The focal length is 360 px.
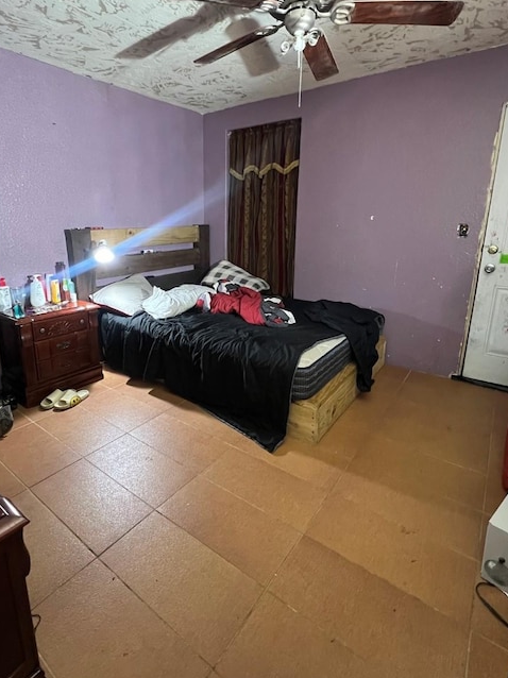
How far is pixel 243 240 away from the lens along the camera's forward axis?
157 inches

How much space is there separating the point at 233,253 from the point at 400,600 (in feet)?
11.2

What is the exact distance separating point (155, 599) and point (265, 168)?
3.62 m

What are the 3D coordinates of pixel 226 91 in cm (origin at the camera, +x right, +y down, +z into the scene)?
(-27, -239, 327)

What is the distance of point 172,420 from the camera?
8.28 ft

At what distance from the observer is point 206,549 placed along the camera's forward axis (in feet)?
5.29

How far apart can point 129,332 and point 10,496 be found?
1417mm

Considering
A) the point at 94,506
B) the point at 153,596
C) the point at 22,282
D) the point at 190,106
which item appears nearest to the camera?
the point at 153,596

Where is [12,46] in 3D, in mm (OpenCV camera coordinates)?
(-1689, -2050, 2229)

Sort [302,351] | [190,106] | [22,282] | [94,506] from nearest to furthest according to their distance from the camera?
[94,506], [302,351], [22,282], [190,106]

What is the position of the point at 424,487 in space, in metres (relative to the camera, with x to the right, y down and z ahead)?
(0.87, 0.75, 2.04)

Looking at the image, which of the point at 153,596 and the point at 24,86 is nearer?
the point at 153,596

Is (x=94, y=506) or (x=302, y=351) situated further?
(x=302, y=351)

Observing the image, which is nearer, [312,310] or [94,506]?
[94,506]

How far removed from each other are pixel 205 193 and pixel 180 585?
3.84 m

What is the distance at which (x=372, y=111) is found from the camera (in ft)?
9.99

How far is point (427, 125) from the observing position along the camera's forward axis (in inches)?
114

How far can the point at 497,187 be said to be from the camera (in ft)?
9.12

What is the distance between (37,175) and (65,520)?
246cm

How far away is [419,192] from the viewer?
9.97 ft

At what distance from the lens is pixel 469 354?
3.16 m

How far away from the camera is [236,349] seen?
7.99 ft

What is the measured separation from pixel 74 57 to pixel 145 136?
99cm
